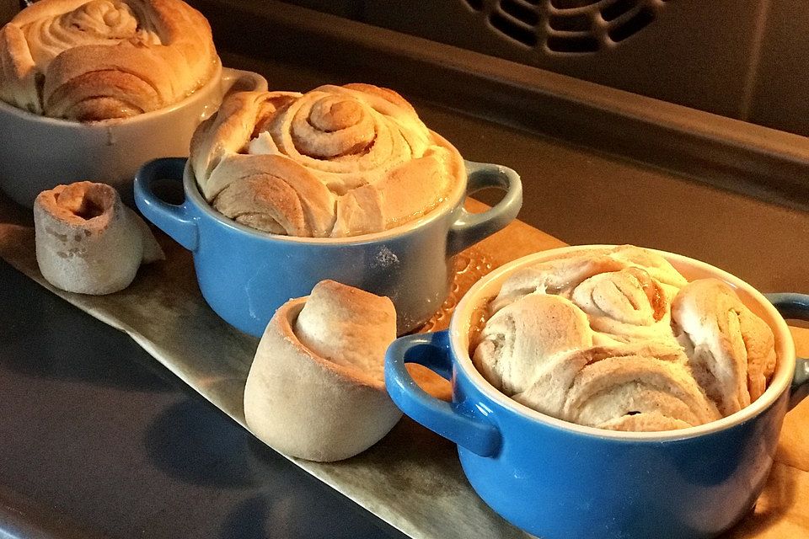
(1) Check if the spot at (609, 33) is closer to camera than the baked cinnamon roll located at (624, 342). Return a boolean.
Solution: False
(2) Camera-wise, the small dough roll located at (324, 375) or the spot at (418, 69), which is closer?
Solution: The small dough roll located at (324, 375).
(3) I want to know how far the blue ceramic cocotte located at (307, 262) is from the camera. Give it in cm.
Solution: 53.2 centimetres.
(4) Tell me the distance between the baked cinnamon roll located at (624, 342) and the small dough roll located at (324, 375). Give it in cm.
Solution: 9.8 centimetres.
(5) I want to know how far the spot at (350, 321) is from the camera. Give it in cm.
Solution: 50.5 centimetres.
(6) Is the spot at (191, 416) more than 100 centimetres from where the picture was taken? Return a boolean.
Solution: False
